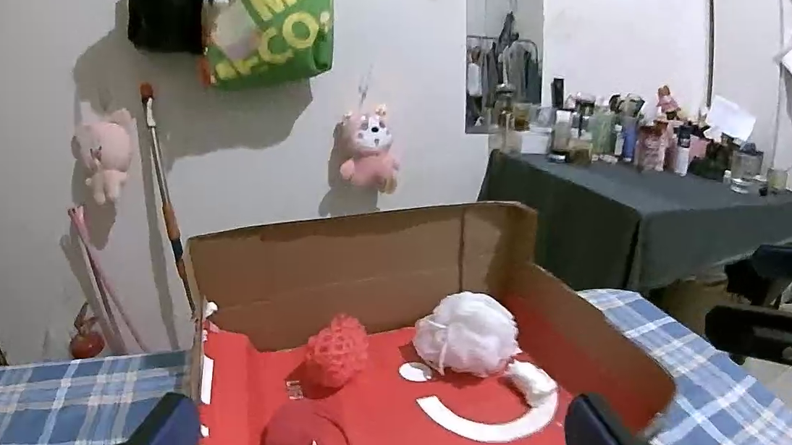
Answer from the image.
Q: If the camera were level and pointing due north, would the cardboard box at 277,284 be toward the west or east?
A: west
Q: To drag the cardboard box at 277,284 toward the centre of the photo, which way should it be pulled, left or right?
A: right
